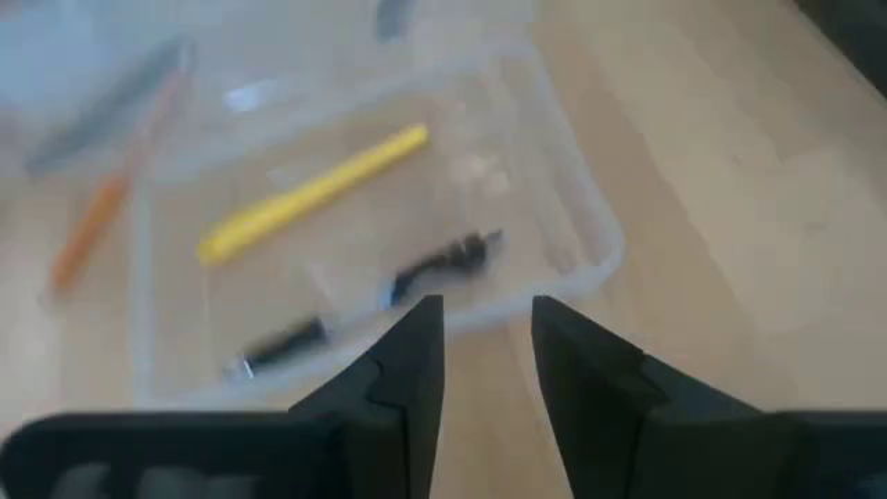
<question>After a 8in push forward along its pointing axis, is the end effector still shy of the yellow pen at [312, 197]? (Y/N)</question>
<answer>N</answer>
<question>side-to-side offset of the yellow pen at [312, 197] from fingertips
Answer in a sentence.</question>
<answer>I'd say 3.3in to the left.</answer>
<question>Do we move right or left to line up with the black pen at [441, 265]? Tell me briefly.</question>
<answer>Hmm, left.</answer>
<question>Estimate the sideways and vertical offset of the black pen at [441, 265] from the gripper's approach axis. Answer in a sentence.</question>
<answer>Shift 0.5in to the left and 1.1in down.</answer>
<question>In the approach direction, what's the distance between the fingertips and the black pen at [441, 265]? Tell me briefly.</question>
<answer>The black pen at [441, 265]: 4.2in.</answer>
